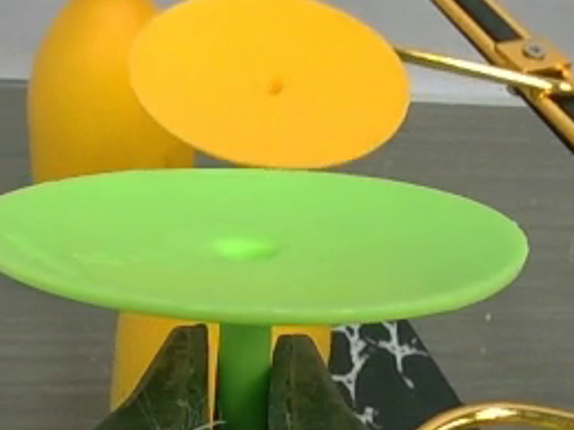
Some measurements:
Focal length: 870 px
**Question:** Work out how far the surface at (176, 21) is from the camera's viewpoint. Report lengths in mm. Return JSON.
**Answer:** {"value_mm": 246}

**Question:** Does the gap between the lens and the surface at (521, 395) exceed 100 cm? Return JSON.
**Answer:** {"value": false}

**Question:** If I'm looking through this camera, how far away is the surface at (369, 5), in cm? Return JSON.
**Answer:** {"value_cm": 66.4}

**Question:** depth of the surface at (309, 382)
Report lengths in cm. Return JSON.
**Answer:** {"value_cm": 11.8}

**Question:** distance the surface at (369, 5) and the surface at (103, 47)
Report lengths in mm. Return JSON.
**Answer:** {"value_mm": 348}

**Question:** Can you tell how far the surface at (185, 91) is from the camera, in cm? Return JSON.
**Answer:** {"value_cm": 22.8}

